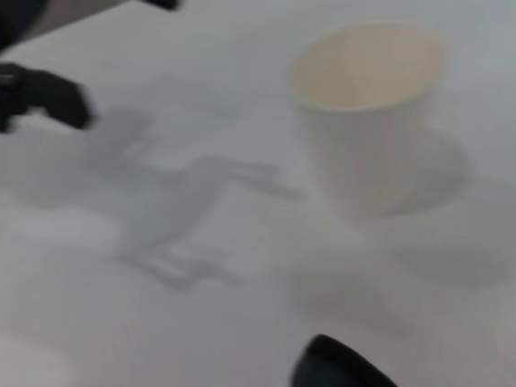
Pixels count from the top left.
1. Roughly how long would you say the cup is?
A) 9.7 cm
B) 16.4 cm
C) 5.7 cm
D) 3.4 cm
A) 9.7 cm
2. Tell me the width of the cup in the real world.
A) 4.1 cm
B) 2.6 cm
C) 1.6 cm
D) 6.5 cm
D) 6.5 cm
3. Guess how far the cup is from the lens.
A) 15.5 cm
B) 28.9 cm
B) 28.9 cm
